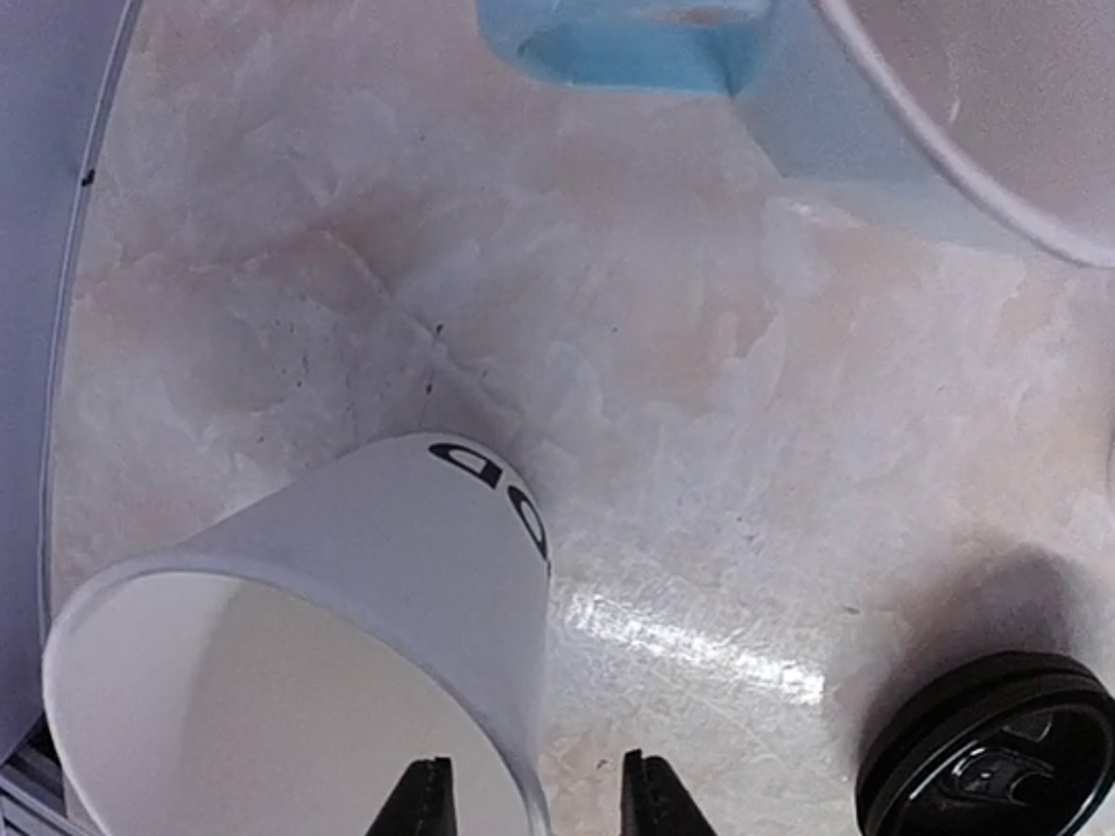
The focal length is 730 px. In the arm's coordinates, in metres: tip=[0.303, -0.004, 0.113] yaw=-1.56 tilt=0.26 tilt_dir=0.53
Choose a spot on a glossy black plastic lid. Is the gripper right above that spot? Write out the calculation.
Glossy black plastic lid: pixel (1002, 758)
Where the gripper would land: (582, 525)
Error right in the image ≈ 0.133 m
Error up in the image ≈ -0.070 m
Image right, in the arm's axes = (cos(yaw), sin(yaw)) = (cos(-1.56), sin(-1.56)) = (0.011, -1.000)
Image up, in the arm's axes = (-sin(yaw), cos(yaw)) = (1.000, 0.011)
Move = error right × image right + error up × image up = 0.133 × (0.011, -1.000) + (-0.070) × (1.000, 0.011) = (-0.069, -0.134) m
New position = tip + move = (0.303, -0.004) + (-0.069, -0.134) = (0.234, -0.138) m
Length of the move = √((-0.069)² + (-0.134)²) = 0.151 m
Lined up (within 0.02 m)? 0.151 ≥ 0.02, so no
